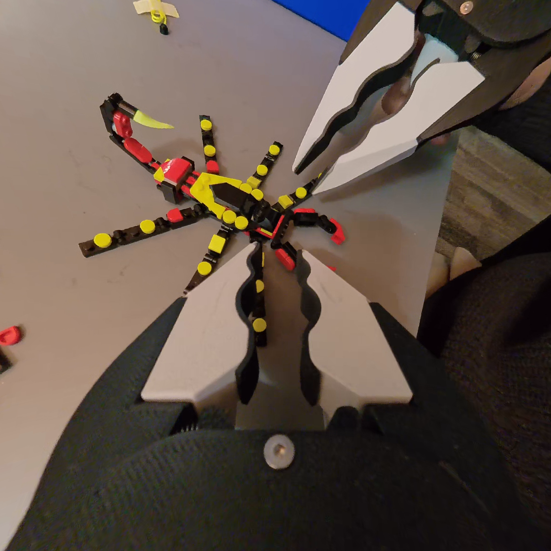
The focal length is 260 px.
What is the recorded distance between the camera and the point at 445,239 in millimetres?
1217

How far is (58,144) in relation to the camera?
16.8 centimetres

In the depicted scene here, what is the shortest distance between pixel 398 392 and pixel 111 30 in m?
0.312

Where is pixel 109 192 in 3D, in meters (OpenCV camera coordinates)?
(-0.103, -0.052, 0.166)

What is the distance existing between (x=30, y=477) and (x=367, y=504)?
148 millimetres

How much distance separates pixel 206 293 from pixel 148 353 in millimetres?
30

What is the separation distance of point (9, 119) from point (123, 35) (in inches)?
4.51

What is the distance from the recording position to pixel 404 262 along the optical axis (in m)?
0.205

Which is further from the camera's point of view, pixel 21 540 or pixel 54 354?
pixel 54 354

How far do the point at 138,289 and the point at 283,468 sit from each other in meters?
0.132

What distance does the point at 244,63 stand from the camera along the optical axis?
237 millimetres

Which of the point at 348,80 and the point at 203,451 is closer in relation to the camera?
the point at 203,451

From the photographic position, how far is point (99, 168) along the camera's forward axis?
6.68 inches

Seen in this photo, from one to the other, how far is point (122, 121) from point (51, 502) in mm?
157

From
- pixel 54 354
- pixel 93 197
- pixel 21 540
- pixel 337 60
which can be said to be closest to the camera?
pixel 21 540

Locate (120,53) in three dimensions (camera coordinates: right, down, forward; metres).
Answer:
(-0.119, -0.171, 0.206)

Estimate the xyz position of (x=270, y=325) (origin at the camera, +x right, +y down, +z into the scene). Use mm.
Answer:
(-3, 31, 162)

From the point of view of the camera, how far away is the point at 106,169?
171mm

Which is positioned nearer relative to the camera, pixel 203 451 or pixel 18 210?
pixel 203 451

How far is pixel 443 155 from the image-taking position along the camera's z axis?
26.5cm

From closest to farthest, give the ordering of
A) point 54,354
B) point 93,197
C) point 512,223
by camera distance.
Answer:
point 54,354 → point 93,197 → point 512,223

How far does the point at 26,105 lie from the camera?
0.564ft

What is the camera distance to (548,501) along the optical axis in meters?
0.123
